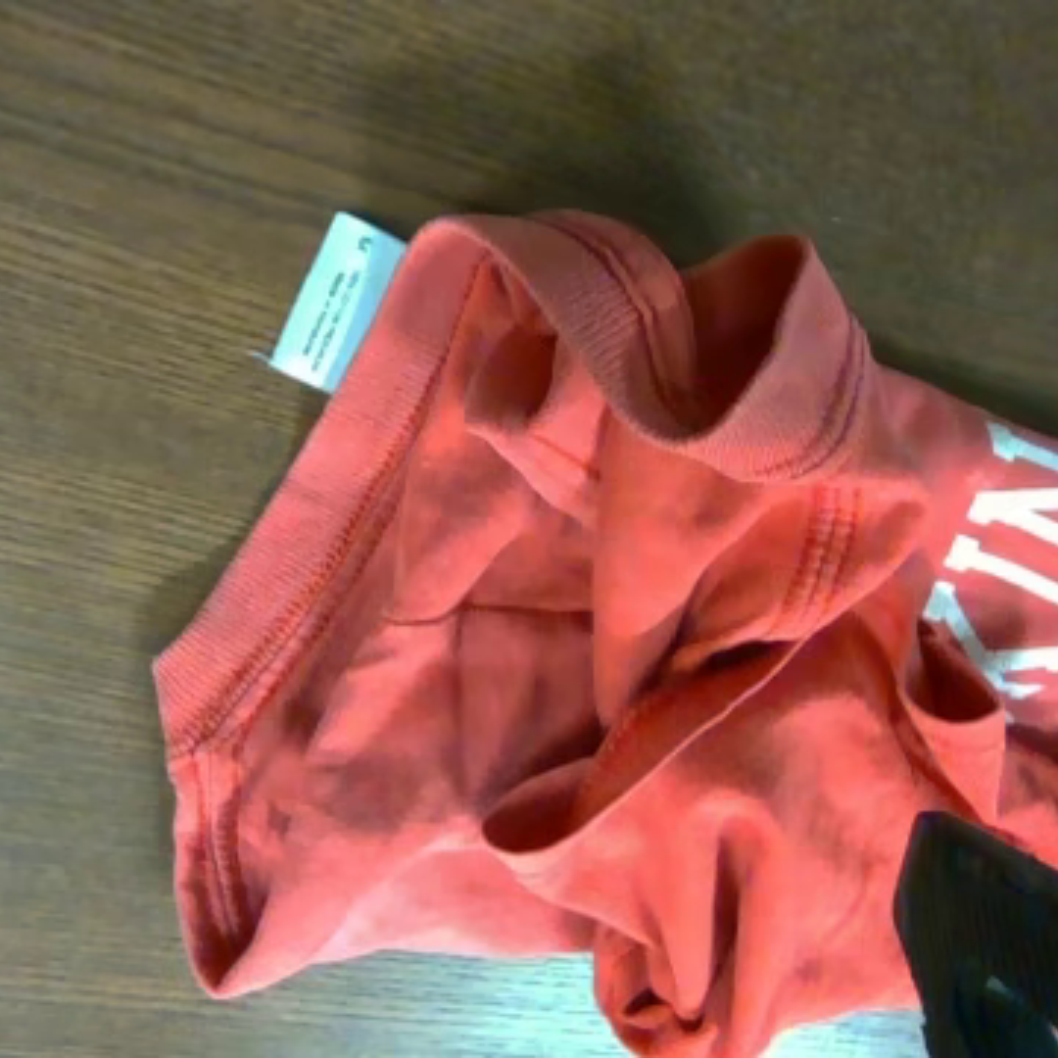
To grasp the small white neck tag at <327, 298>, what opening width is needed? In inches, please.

That'd be about 0.6 in.

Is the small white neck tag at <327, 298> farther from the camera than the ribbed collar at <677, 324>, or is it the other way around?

I'd go with the small white neck tag.

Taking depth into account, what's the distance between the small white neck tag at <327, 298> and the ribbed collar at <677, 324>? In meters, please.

I get 0.071 m.

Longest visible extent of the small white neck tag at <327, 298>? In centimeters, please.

Around 3.5 cm long.

